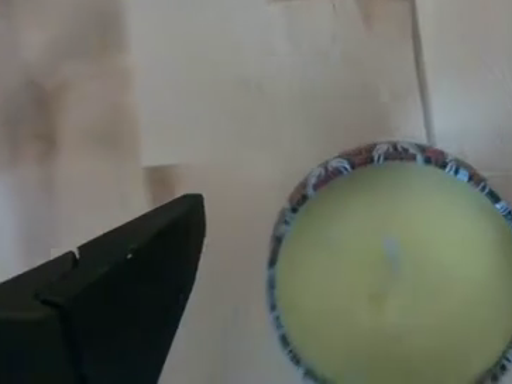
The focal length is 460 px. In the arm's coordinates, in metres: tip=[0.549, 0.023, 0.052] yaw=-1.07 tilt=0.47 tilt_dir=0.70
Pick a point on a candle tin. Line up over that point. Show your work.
Candle tin: at (401, 260)
Where the gripper would land: (367, 213)
Error right in the image ≈ 0.007 m
Error up in the image ≈ -0.010 m
Image right, in the arm's axes = (cos(yaw), sin(yaw)) = (cos(-1.07), sin(-1.07)) = (0.480, -0.877)
Image up, in the arm's axes = (-sin(yaw), cos(yaw)) = (0.877, 0.480)
Move = error right × image right + error up × image up = 0.007 × (0.480, -0.877) + (-0.010) × (0.877, 0.480) = (-0.005, -0.011) m
Target = tip + move = (0.549, 0.023) + (-0.005, -0.011) = (0.544, 0.012) m
Length of the move = √((-0.005)² + (-0.011)²) = 0.012 m
Lined up already (within 0.02 m)? 0.012 < 0.02, so yes
